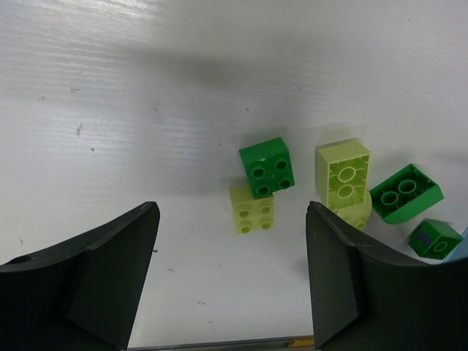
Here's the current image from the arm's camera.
Should the camera swing right or left to bring the green square brick at pixel (434, 239) toward the centre of the view?
right

Would sliding the green square brick at pixel (434, 239) a little leftward in the image bring it nearer to the larger green lego at pixel (341, 162)?
yes

